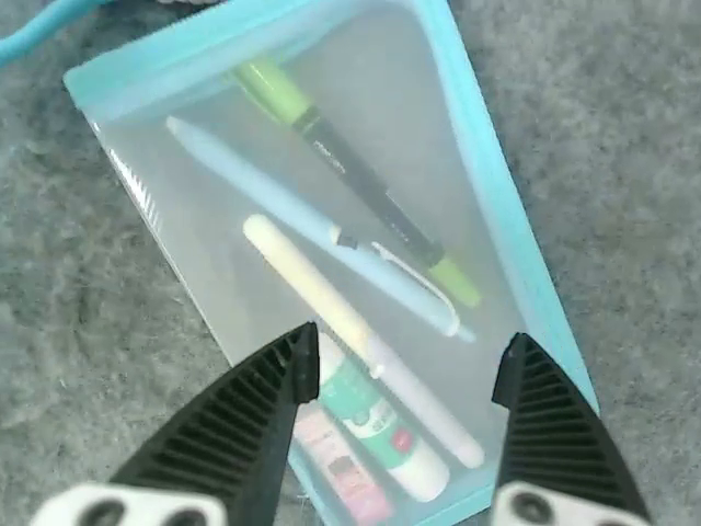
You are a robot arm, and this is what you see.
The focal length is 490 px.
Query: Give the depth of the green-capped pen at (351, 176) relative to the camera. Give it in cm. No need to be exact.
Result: 19 cm from the camera.
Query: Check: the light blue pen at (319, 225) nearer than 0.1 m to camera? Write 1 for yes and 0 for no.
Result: 0
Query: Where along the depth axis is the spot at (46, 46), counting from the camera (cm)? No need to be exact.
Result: 18 cm, roughly.
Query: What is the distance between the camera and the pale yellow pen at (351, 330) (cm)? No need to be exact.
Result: 20 cm.
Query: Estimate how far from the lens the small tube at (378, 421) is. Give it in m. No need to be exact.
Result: It's roughly 0.21 m from the lens.
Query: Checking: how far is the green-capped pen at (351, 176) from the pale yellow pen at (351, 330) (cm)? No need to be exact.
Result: My estimate is 6 cm.
